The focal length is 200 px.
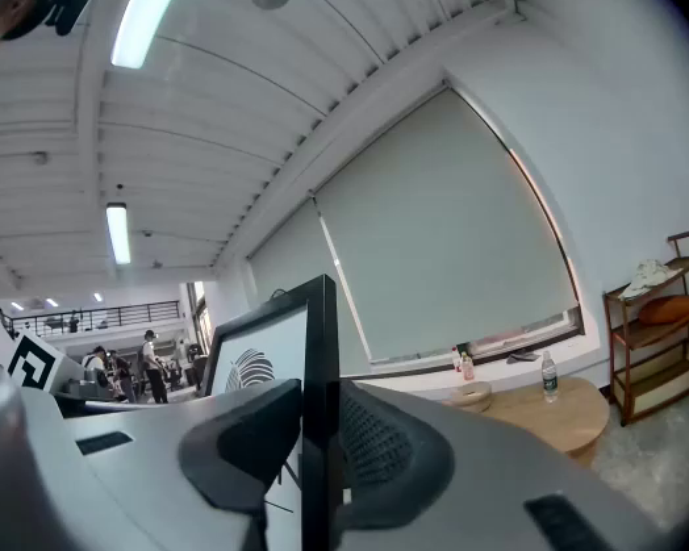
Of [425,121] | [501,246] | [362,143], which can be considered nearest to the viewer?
[501,246]

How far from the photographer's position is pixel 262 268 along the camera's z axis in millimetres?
3306

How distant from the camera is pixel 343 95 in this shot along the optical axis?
1727 mm

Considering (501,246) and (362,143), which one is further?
(362,143)

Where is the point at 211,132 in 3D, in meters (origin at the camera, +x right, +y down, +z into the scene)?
(-1.320, -1.503, 1.514)

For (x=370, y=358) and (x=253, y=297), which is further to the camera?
(x=253, y=297)

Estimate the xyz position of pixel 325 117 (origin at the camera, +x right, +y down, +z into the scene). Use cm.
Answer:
(-16.7, -178.4, 191.1)

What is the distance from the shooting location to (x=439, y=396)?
4.925 feet

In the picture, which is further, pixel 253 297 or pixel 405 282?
pixel 253 297

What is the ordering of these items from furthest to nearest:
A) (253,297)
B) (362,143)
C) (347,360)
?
1. (253,297)
2. (347,360)
3. (362,143)

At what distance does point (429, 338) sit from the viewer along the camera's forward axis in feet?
5.89

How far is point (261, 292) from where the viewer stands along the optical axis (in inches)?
133.19

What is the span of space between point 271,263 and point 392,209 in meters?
2.12

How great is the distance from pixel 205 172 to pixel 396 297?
8.657ft

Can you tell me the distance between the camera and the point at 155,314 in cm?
538.3

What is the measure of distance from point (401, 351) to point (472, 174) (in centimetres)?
177.4

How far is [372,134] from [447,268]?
1603 mm

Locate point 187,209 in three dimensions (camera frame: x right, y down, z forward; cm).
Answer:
(-224.7, -98.4, 228.7)

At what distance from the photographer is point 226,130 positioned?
158.7 cm

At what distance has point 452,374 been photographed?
5.424 feet

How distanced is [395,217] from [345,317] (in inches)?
49.07

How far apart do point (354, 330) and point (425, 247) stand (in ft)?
3.92

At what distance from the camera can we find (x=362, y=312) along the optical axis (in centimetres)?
220.1
